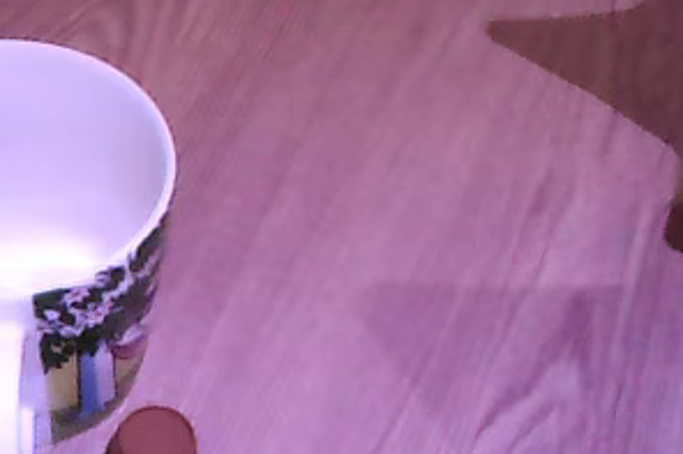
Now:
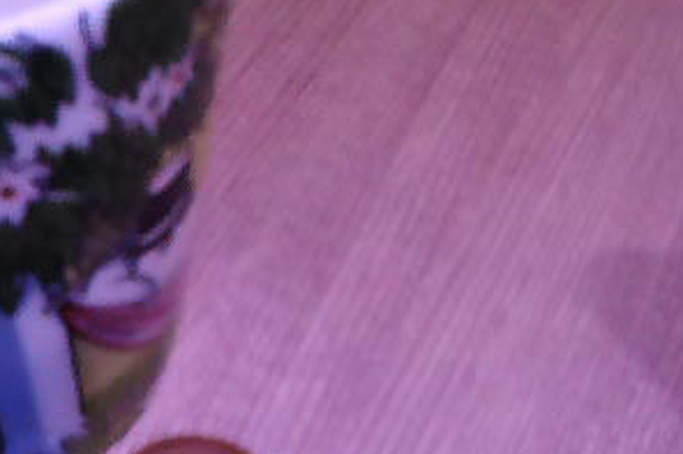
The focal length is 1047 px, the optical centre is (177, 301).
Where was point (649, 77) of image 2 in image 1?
[411, 166]
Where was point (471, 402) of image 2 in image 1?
[295, 372]
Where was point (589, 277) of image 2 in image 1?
[362, 299]
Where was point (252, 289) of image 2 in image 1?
[181, 313]
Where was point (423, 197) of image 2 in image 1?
[275, 252]
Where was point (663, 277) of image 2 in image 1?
[402, 297]
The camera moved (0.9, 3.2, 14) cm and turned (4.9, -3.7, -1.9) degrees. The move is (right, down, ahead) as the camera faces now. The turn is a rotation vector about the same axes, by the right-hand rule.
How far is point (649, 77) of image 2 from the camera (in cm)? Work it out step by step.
Match in image 1: (411, 166)
Lens distortion: small
Corrected for the turn = (411, 166) rotated by (-4.9, 3.7, 1.9) degrees = (484, 264)
Shift in y = 264 - 77 = 187 px
Pixels from centre = 264 - 301 = -37 px
Depth = (focal length * move down - pixels from centre * move ahead) / shift = (1047 * 3.2 - (-37) * 14) / 187 = (3350.4 - (-518)) / 187 = 3868.4 / 187 = 20.7 cm
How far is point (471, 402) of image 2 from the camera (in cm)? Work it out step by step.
Match in image 1: (295, 372)
Lens distortion: small
Corrected for the turn = (295, 372) rotated by (-4.9, 3.7, 1.9) degrees = (362, 469)
Shift in x = 362 - 471 = -109 px
Pixels from centre = 362 - 177 = 185 px
Depth = (focal length * move right - pixels from centre * move ahead) / shift = (1047 * 0.9 - 185 * 14) / (-109) = (942.3 - 2590) / (-109) = -1647.7 / (-109) = 15.1 cm
